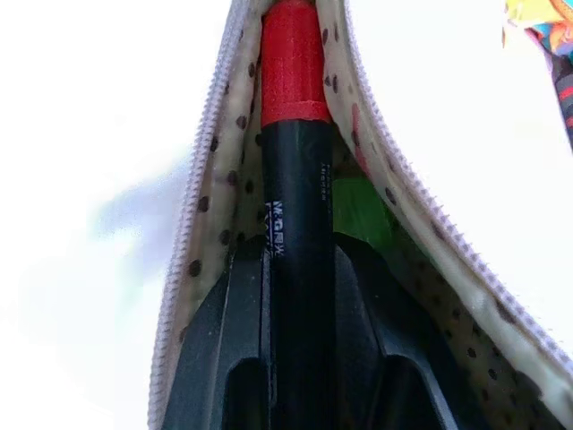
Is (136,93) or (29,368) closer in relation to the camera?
(29,368)

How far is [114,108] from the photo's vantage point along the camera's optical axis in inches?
5.77

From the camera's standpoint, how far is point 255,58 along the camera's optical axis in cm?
8.8

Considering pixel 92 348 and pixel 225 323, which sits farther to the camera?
pixel 92 348

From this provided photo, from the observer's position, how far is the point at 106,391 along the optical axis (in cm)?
11.4

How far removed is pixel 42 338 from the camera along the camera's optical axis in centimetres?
11.1

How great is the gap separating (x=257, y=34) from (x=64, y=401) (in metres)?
0.122

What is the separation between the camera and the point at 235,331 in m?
0.061

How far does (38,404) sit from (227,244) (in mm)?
79

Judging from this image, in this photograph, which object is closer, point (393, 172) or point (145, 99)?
point (393, 172)

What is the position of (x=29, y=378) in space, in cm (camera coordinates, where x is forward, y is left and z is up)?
(10.6, 7.7, -5.0)

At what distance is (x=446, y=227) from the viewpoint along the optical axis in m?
0.060

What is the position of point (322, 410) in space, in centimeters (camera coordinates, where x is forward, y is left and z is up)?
(8.1, -0.9, -4.5)

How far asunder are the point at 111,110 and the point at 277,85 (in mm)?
93

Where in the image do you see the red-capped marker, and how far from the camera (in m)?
[294, 179], 0.083 m

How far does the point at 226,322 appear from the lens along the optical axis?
0.063 m

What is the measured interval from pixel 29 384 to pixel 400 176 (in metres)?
0.122

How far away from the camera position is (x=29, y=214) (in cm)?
12.0

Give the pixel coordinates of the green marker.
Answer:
(363, 216)
